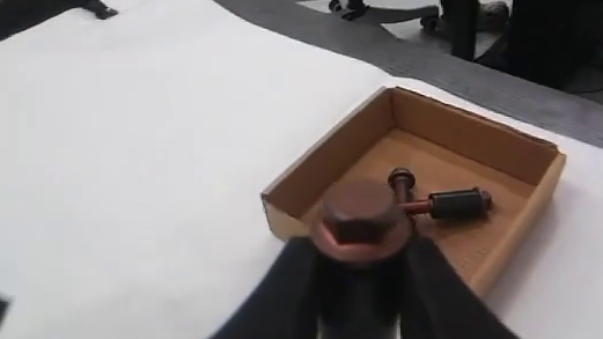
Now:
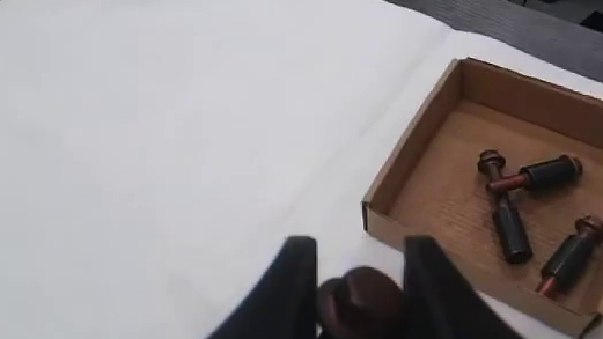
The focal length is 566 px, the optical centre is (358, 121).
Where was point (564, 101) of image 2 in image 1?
[476, 128]
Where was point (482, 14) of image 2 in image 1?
[422, 64]
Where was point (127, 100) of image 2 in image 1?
[76, 127]
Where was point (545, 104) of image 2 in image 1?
[460, 133]
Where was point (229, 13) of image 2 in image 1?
[189, 59]
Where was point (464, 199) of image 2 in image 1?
hidden
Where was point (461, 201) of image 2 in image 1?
hidden
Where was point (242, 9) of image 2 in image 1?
[201, 57]
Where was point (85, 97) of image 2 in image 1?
[38, 125]
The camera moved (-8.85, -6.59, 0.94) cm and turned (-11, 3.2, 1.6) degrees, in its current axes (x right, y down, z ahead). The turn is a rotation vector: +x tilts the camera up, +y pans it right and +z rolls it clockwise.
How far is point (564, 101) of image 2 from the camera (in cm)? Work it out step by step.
Same point in image 1: (476, 128)
Lens distortion: small
With the camera's turn undone = (476, 128) rotated by (11, -3.2, -1.6) degrees = (444, 16)
Parallax in x = 444 - 564 = -120 px
Pixels from centre = 444 - 358 = 86 px
Depth = (focal length · move right - pixels from centre · move ahead) / parallax = (566 · (-8.85) - 86 · 0.94) / (-120) = (-5009.1 - 80.84) / (-120) = -5089.94 / (-120) = 42.4 cm
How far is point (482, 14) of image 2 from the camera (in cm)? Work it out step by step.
Same point in image 1: (422, 64)
Lens distortion: small
With the camera's turn undone = (422, 64) rotated by (11, -3.2, -1.6) degrees = (389, -50)
Parallax in x = 389 - 482 = -93 px
Pixels from centre = 389 - 358 = 31 px
Depth = (focal length · move right - pixels from centre · move ahead) / parallax = (566 · (-8.85) - 31 · 0.94) / (-93) = (-5009.1 - 29.14) / (-93) = -5038.24 / (-93) = 54.2 cm
